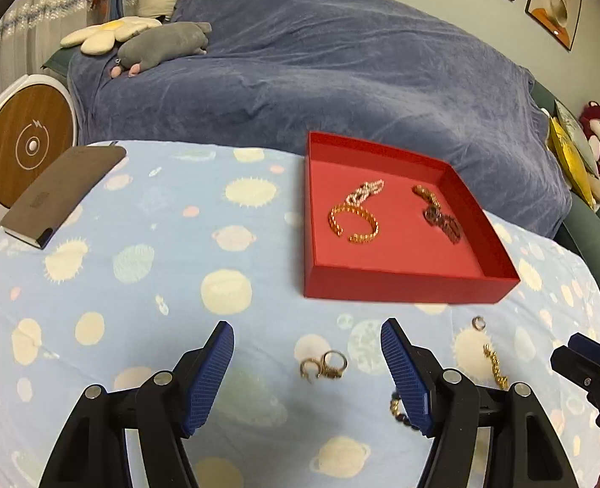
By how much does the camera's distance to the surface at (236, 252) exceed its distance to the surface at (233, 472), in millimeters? 126
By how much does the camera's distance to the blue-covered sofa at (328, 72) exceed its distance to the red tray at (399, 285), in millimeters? 635
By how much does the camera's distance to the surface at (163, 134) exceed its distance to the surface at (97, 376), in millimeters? 615
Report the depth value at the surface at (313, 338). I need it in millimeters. 201
